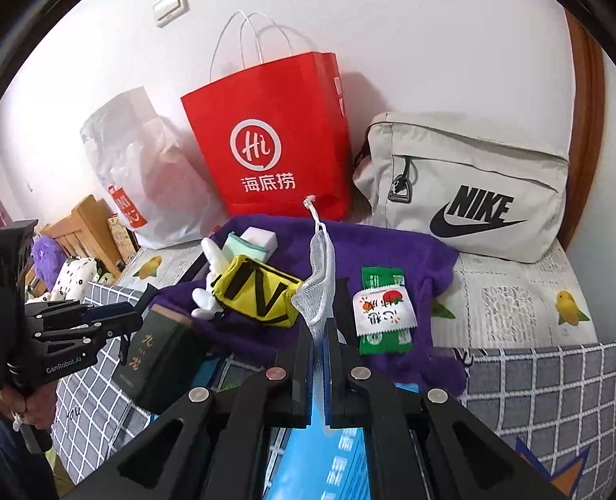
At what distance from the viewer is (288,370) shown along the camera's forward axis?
7.7 centimetres

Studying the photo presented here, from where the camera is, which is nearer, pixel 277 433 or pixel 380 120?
pixel 277 433

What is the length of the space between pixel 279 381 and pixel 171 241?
0.458 m

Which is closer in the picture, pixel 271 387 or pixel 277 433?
pixel 271 387

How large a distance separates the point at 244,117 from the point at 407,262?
303 millimetres

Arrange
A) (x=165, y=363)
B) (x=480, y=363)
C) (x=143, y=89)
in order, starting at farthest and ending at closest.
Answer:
(x=143, y=89)
(x=165, y=363)
(x=480, y=363)

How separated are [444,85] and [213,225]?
1.645 feet

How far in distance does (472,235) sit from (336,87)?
286 mm

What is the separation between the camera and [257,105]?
0.962 ft

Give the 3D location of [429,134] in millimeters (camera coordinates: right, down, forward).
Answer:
(155, -153, 268)

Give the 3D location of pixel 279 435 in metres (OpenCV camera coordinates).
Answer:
(-0.030, 0.179, 0.189)

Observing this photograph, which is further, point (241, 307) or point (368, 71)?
point (368, 71)

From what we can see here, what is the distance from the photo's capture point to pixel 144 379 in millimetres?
190

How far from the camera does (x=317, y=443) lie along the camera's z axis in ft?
0.444

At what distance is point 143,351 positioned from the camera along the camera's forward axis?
0.216 m

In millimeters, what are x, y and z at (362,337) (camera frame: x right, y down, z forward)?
(57, 91, 241)

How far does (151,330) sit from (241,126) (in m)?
0.300

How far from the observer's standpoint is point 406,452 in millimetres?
38

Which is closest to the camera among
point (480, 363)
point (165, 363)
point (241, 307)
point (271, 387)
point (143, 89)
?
point (271, 387)

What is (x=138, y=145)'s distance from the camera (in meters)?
0.313

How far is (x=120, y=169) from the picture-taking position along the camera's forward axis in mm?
324

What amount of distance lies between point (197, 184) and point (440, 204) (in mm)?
412

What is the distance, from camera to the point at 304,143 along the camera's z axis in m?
0.318
